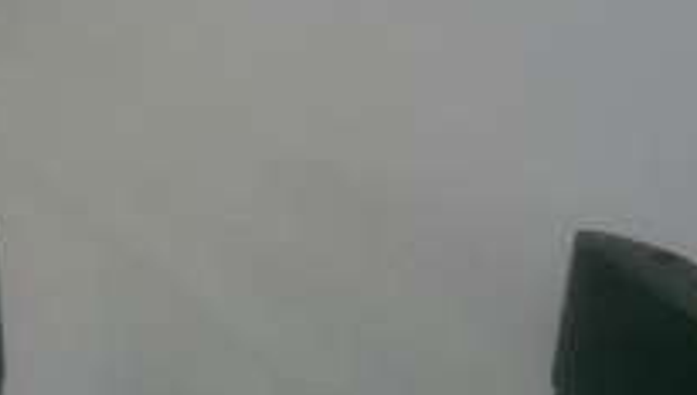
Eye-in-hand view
### What depth would a depth sensor at the camera report for the spot at pixel 147,114? (in cm) A rough figure will do.
20 centimeters

### Does the gap between the lens and the spot at pixel 93,134 exceed 13 centimeters?
yes

### How far does the camera sit from the spot at pixel 664,114? (in cm) A rough figure will do.
21 centimeters

### Give the depth of the spot at pixel 164,301 relative to the camera. (in cm) A rough figure will do.
17 centimeters

### Where along the depth axis is the spot at pixel 334,212, counting from the camera? (in cm) A rough figure will do.
18 centimeters

### the depth at the spot at pixel 73,209? (in cm) A rough figure will do.
18 centimeters

